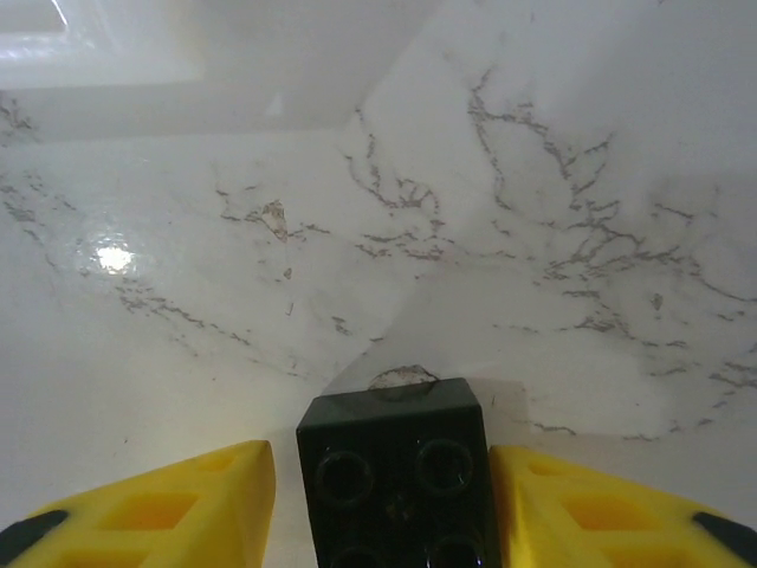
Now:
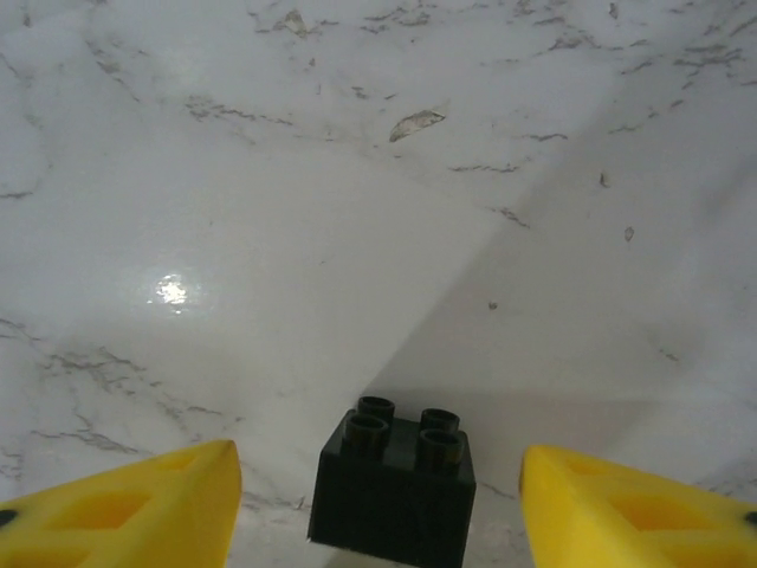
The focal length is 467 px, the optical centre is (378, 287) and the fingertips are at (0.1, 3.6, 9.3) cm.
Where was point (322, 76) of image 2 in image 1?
[297, 293]
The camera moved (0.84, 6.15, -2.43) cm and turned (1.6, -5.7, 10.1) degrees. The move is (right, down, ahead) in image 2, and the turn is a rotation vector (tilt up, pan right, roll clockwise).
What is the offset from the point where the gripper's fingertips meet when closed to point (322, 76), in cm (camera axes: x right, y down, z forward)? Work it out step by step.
In image 1: (297, 293)
Lens distortion: small
With the camera's turn undone = (297, 293) rotated by (-1.6, 5.7, -10.1) degrees = (347, 316)
Shift in y = 316 - 76 = 240 px
Pixels from centre = 316 - 287 = 29 px
Depth = (focal length * move down - pixels from centre * move ahead) / shift = (467 * 6.15 - 29 * (-2.43)) / 240 = (2872.05 - (-70.47)) / 240 = 2942.52 / 240 = 12.3 cm
Right of the camera = (x - centre x) * depth / focal length = (322 - 378) * 12.3 / 467 = -1.5 cm
Down from the camera = (y - centre y) * depth / focal length = (76 - 287) * 12.3 / 467 = -5.6 cm
Offset = (right, down, depth) - fingertips = (-1.5, -5.6, 12.3) - (0.1, 3.6, 9.3) = (-1.6, -9.2, 3.0) cm
Would closing now pinch that exact spot? no
